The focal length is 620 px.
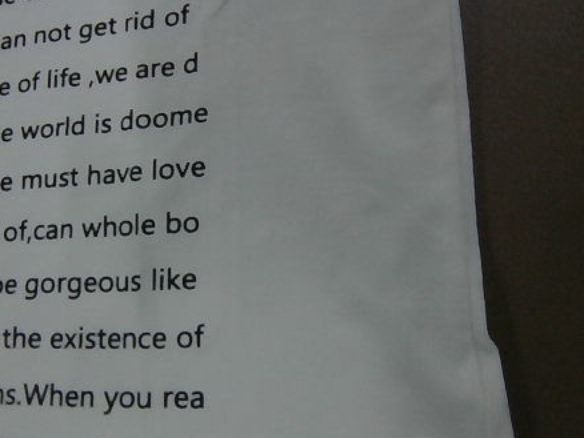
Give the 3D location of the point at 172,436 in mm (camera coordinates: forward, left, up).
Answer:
(235, 45, -82)

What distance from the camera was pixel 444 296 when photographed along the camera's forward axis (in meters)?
0.220

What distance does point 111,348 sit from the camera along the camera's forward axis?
0.801ft

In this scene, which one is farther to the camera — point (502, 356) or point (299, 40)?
point (299, 40)

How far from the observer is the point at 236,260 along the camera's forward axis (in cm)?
23.9

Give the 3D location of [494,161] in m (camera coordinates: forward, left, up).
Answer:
(0.228, -0.073, 0.021)

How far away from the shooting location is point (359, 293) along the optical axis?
0.227 meters

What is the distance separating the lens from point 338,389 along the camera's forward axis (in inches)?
8.84

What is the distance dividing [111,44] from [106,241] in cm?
8.7

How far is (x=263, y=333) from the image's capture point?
0.765 ft

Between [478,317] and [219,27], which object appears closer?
[478,317]

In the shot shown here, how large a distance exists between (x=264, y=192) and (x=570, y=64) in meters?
0.121

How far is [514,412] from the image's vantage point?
215mm

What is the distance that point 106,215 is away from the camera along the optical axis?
0.829 ft

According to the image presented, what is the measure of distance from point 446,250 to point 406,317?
0.028m

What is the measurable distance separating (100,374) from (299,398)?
8.0 cm

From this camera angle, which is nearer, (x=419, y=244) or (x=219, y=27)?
(x=419, y=244)

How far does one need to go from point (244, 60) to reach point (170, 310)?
0.106 m

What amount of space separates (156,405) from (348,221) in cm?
10.2

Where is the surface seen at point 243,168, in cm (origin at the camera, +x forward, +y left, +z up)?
(24.4, 1.9, 2.0)

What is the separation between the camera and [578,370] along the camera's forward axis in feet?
0.699
